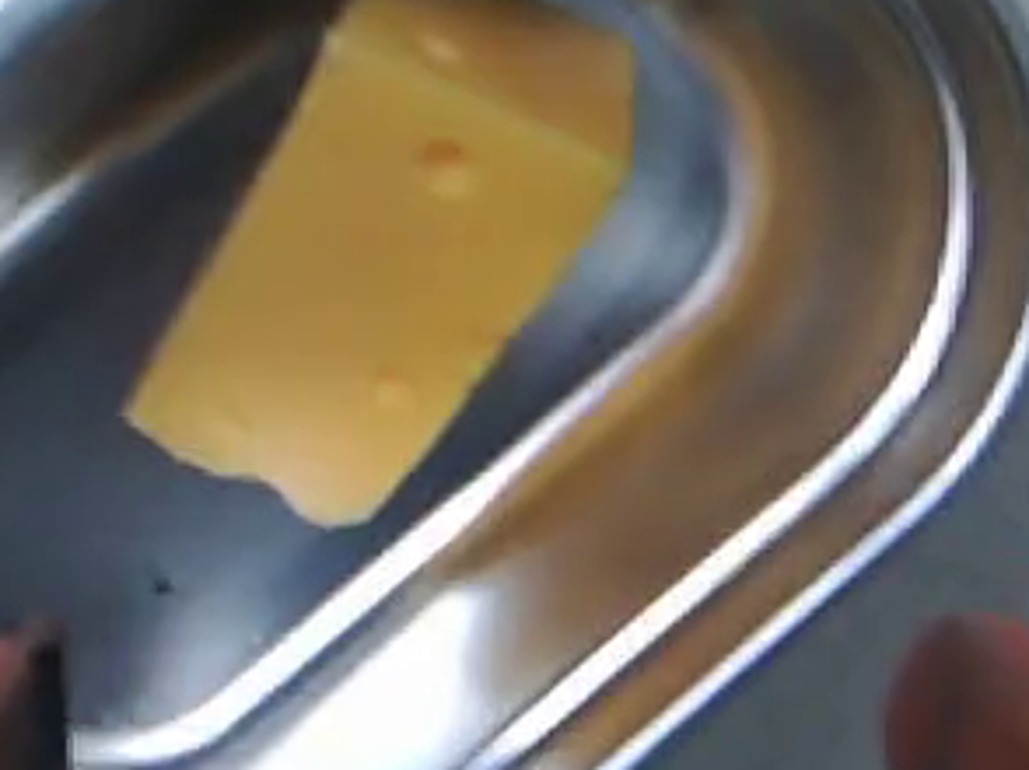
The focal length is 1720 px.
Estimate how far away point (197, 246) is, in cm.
20.8
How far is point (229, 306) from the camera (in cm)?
18.5
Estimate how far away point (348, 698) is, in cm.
21.1
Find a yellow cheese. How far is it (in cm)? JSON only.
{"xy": [446, 166], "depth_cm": 17.0}
